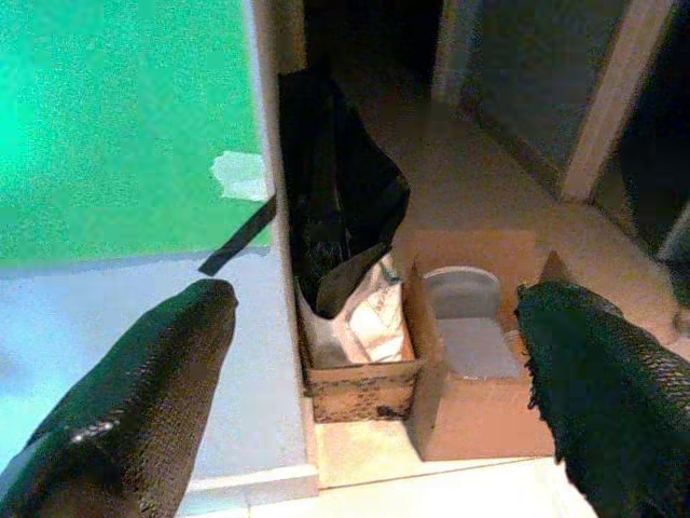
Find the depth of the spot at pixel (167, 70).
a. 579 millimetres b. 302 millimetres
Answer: b
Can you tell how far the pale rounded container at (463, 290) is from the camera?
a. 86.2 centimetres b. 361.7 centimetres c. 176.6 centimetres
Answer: a
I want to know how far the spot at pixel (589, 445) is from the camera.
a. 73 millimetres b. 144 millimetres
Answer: a
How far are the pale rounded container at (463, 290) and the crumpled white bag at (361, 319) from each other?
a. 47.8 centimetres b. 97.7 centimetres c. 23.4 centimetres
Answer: c
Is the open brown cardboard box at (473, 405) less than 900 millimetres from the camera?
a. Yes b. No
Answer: a
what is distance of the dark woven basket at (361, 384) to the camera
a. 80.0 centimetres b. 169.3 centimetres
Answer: a
